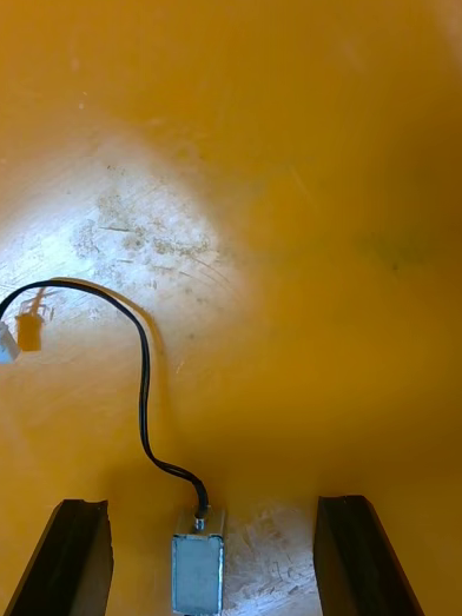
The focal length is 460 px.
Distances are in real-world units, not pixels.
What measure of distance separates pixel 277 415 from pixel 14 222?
0.235 feet

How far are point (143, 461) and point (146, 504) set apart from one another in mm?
11

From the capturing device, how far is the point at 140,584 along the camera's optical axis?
112 mm

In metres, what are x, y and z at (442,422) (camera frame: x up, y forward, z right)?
(-0.025, 0.101, 0.045)

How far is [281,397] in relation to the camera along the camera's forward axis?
0.334 ft

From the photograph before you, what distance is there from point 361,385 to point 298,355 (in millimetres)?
15

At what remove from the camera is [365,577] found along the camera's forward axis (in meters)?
0.079

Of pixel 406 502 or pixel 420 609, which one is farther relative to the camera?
pixel 406 502

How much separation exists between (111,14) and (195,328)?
6.7 centimetres

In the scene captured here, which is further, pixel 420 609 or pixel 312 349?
pixel 312 349

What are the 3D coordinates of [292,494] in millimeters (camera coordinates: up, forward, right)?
(-42, 105, 14)

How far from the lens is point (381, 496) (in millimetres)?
104

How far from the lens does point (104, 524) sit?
9.6 centimetres

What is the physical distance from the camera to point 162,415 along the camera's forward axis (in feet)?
0.342

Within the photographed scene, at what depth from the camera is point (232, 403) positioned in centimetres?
10.3

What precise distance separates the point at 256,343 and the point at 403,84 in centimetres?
6.0

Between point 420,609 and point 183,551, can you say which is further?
point 183,551

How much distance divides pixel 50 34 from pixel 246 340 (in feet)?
0.250

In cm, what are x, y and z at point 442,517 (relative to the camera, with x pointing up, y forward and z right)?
(-4.7, 10.4, 4.7)

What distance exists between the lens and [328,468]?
10.4 cm

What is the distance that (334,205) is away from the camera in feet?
0.311
